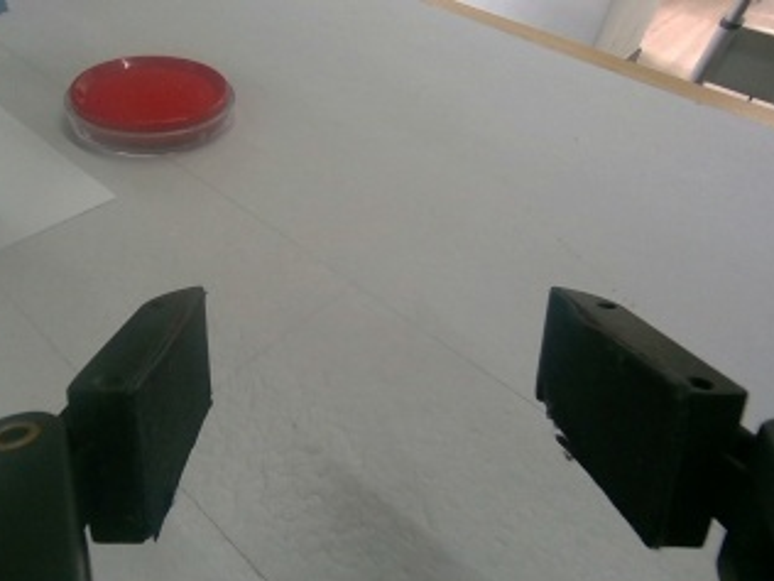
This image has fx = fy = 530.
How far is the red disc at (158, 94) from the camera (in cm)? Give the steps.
Physical span ≈ 7.4 cm
Endpoints: (69, 94), (229, 94)
Span in the image = 229 − 69 = 160 px
Distance from the camera = focal length × physical span ÷ span in the image = 530 × 7.4 ÷ 160 = 24.5 cm
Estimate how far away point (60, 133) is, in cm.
25.1
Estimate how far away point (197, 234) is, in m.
0.209
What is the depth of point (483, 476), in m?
0.148
